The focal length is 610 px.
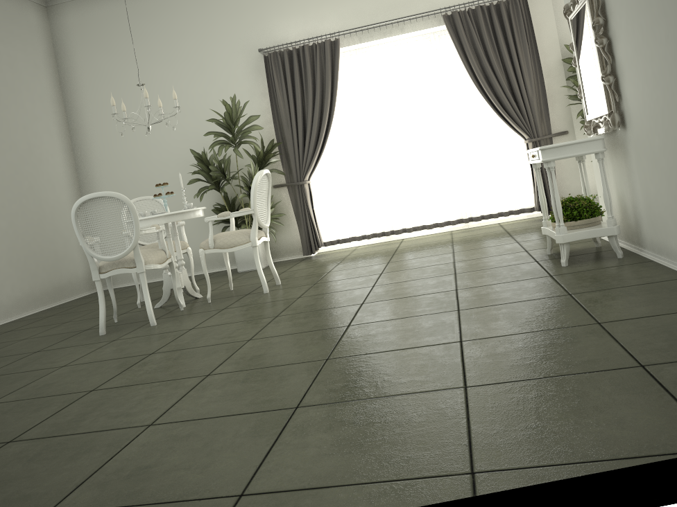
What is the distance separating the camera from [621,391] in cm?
190

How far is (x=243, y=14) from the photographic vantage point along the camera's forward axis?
24.8ft

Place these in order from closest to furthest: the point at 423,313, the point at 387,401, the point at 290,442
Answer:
the point at 290,442, the point at 387,401, the point at 423,313

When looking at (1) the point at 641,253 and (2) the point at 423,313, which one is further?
(1) the point at 641,253

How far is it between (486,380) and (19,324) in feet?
18.2

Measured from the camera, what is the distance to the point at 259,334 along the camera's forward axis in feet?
12.1

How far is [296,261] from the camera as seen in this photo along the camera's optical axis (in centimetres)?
749

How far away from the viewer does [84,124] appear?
8.14 m

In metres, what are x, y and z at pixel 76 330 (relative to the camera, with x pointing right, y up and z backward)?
(-2.17, -0.63, -5.17)

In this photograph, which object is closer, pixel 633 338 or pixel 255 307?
pixel 633 338

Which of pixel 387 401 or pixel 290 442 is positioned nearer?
pixel 290 442

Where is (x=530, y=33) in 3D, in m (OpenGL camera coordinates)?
(2.22, 2.54, -6.87)

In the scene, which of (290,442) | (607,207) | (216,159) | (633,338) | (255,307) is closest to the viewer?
(290,442)

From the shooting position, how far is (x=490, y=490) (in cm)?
149

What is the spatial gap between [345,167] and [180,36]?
2.77m

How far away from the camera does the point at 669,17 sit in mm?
2789

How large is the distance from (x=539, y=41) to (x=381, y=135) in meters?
2.16

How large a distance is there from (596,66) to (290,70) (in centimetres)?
424

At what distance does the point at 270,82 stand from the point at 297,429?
19.9 ft

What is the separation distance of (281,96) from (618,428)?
638 cm

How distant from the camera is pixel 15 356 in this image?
4486 millimetres

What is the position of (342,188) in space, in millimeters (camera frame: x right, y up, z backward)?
(47, 817, -7593)

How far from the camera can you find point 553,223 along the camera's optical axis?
4.27 metres
